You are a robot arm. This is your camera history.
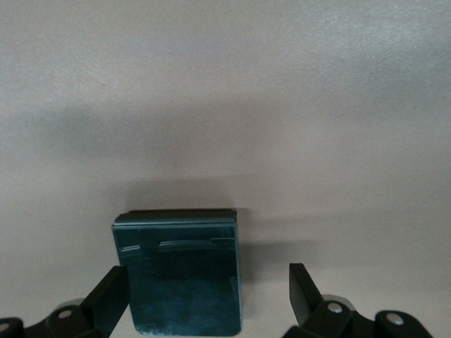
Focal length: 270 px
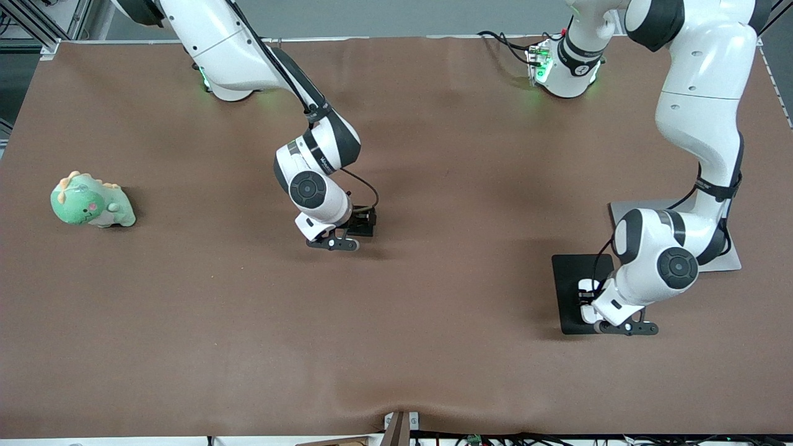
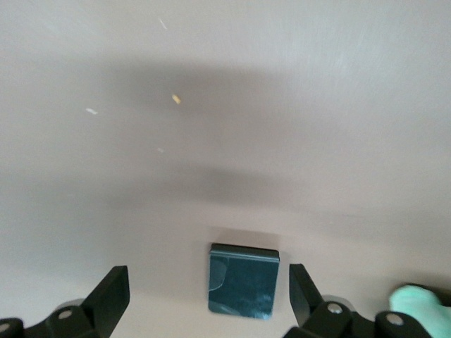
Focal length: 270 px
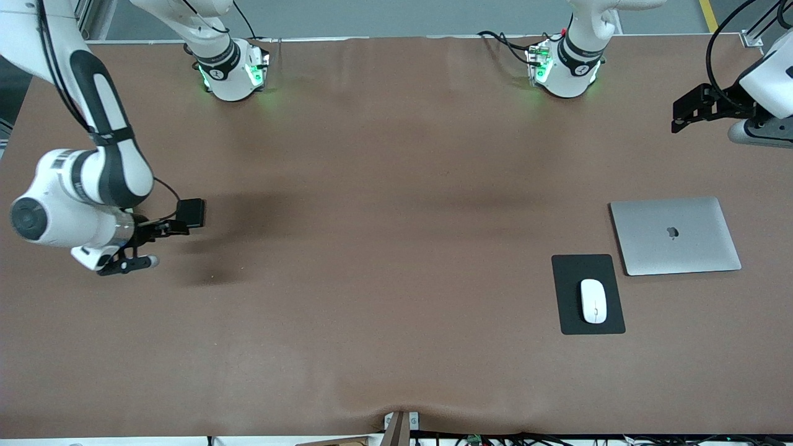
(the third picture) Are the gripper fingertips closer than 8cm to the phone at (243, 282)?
nope
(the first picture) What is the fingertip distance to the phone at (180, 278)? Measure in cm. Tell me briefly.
I'd put it at 2.1cm.
